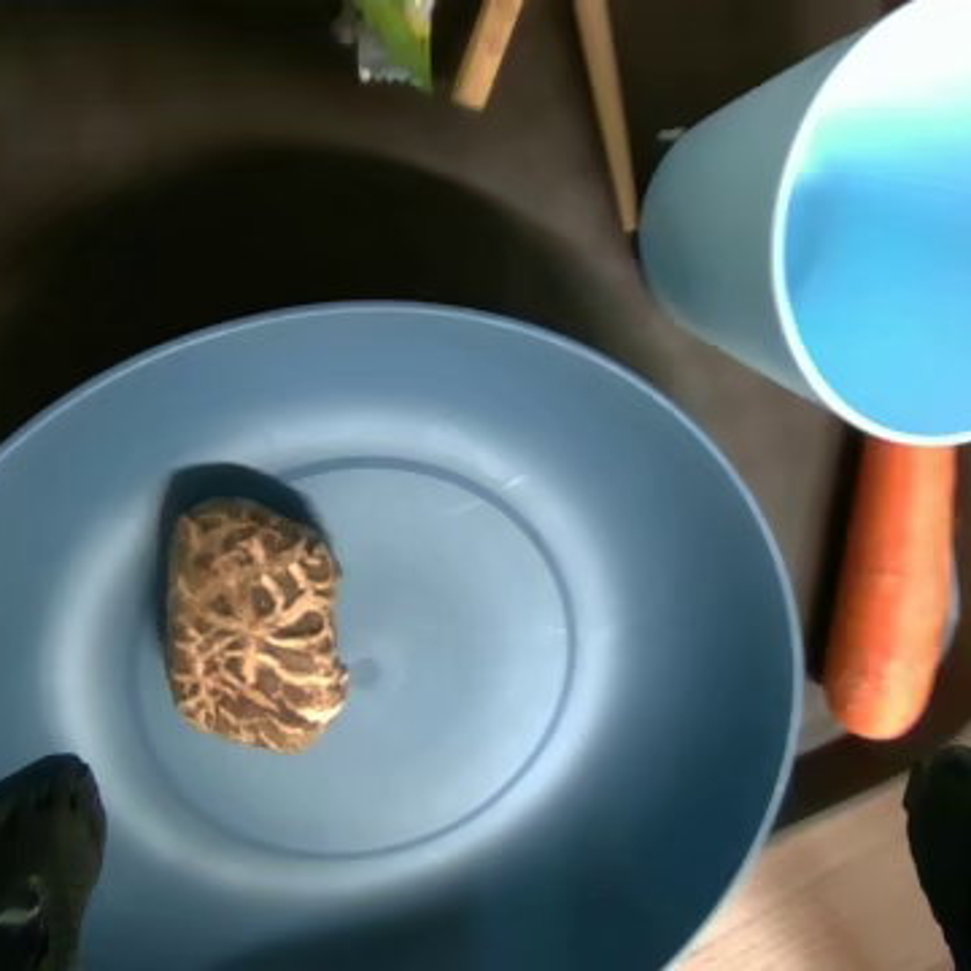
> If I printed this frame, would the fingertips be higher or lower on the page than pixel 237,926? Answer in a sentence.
In the frame, the fingertips appear higher than pixel 237,926.
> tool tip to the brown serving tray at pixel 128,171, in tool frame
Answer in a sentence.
You'd move 8.2 centimetres to the left, 5.0 centimetres up and 13.0 centimetres forward.
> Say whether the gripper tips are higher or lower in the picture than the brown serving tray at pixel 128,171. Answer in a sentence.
The gripper tips are lower in the picture.
